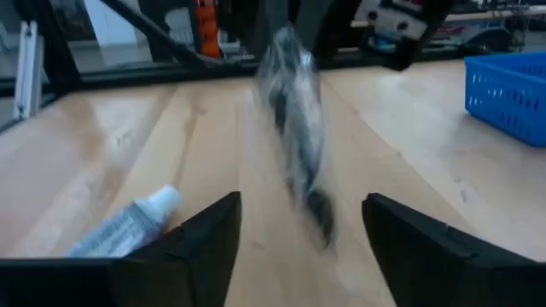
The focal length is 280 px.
Question: To get the bottle located at (135, 226) out of the picture by the shortest sideways route, do I slide it left or right?
A. right B. left
Answer: B

Question: If you ran np.flipud on the photo, which side would the bottle located at (135, 226) appear on, right or left?
A. left B. right
Answer: A

Question: In the picture, is moving to the blue bin located at (505, 99) from the centre a move towards or away from the right edge?
A. away from B. towards
Answer: B

Question: To move the blue bin located at (505, 99) farther from the middle of the picture, which way would it have to go, right or left?
A. left B. right
Answer: B

